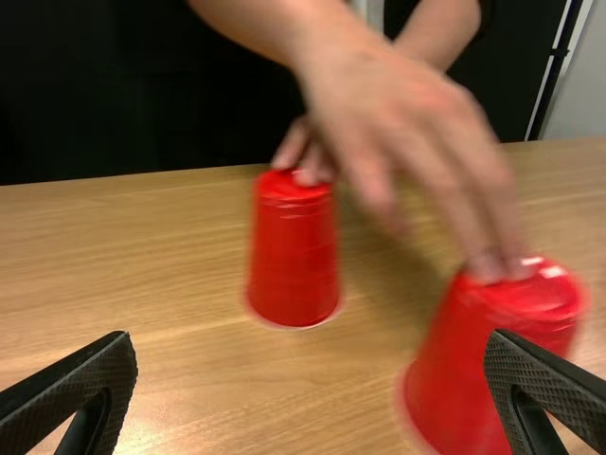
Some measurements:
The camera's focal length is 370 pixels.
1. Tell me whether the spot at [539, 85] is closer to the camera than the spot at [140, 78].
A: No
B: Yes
A
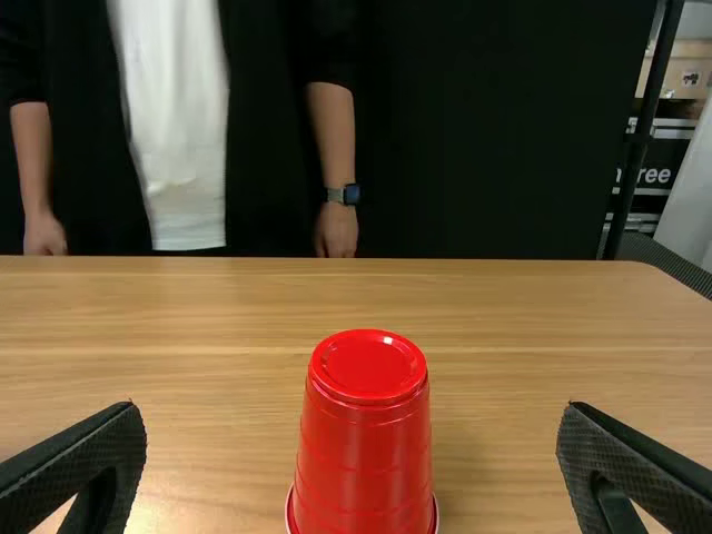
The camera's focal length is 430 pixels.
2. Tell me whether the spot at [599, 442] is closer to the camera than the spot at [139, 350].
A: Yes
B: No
A
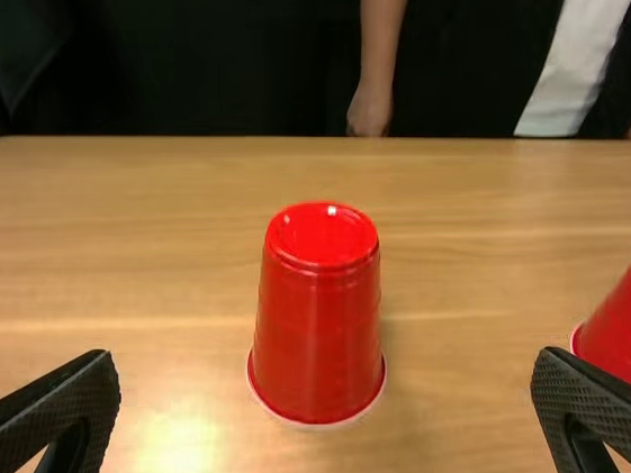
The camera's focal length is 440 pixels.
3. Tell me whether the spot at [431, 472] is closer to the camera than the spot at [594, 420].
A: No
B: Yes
A
